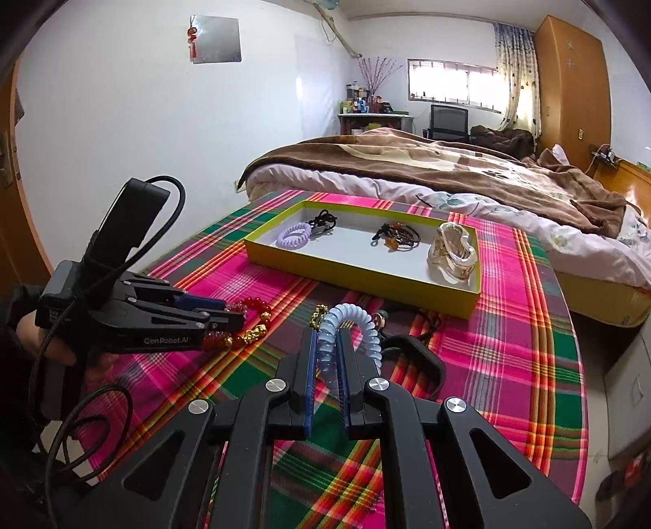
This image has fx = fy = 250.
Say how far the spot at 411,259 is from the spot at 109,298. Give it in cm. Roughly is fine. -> about 31 cm
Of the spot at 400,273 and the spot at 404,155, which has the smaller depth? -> the spot at 400,273
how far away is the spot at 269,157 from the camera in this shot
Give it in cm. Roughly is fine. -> about 90 cm
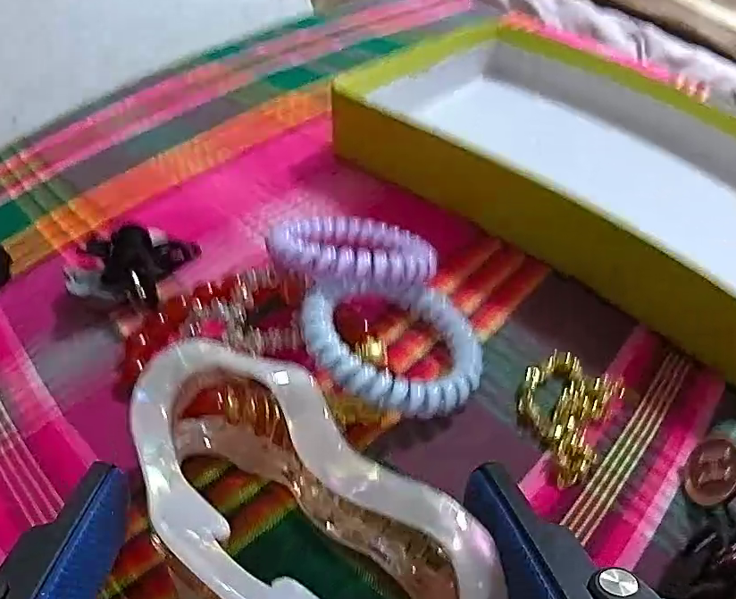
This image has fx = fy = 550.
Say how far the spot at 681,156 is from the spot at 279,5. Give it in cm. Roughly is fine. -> about 153 cm
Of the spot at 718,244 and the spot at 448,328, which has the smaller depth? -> the spot at 448,328
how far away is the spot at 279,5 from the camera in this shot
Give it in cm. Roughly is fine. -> about 148 cm
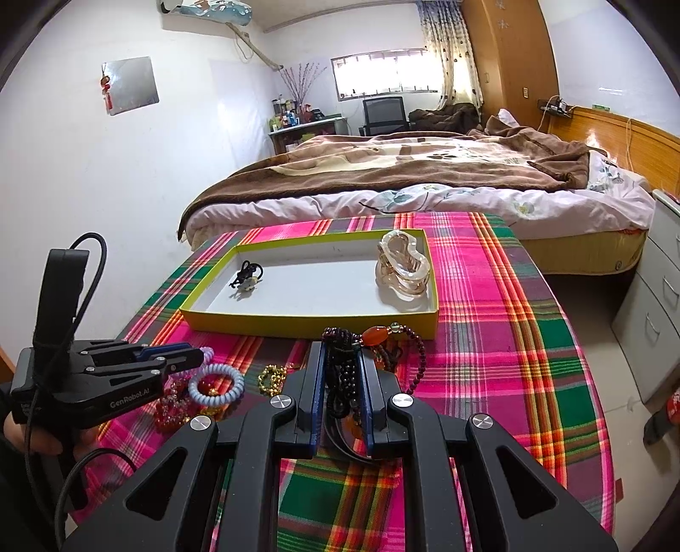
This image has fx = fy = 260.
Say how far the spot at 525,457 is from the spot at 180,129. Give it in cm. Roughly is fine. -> about 202 cm
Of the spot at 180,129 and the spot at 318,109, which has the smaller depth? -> the spot at 180,129
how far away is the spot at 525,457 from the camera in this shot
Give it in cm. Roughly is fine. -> about 5 cm
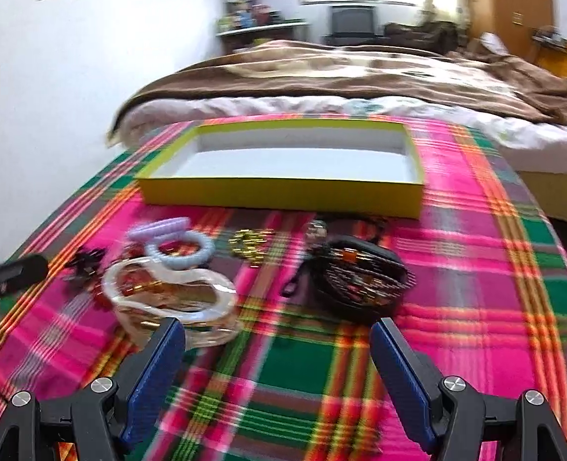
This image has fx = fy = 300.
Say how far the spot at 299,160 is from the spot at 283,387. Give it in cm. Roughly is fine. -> about 25 cm
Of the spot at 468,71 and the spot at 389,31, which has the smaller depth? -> the spot at 468,71
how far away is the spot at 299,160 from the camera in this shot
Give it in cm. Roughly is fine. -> about 34 cm
